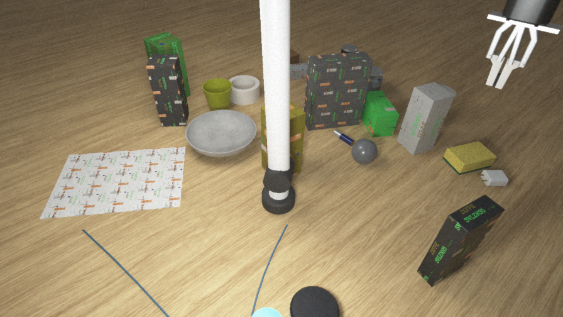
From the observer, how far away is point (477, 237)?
1.948 feet

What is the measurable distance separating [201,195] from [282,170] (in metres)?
0.227

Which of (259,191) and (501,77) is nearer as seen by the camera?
(501,77)

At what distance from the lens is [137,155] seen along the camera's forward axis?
90.4 cm

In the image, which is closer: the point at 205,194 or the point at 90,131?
the point at 205,194

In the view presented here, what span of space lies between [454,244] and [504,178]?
1.273ft

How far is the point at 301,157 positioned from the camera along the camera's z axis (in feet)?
2.742

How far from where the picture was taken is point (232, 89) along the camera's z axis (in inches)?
41.88

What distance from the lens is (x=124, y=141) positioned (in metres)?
0.945

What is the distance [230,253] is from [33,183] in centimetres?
52.0

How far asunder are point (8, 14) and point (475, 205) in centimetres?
201.1

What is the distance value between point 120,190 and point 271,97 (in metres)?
0.466

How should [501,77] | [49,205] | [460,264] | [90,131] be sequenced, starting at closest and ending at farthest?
[501,77]
[460,264]
[49,205]
[90,131]

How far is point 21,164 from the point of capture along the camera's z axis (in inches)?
34.22

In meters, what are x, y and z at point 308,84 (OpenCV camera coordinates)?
(0.072, -0.200, 0.936)

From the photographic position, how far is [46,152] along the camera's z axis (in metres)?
0.904

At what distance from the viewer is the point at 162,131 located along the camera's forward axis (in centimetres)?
98.0

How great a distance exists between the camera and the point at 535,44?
0.458 meters

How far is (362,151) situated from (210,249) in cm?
43.1

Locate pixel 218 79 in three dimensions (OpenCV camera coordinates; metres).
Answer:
(-0.192, -0.240, 1.049)

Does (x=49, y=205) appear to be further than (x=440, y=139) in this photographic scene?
No

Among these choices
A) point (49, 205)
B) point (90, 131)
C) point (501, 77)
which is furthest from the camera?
point (90, 131)

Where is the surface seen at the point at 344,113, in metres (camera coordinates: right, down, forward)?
(0.178, -0.128, 0.984)
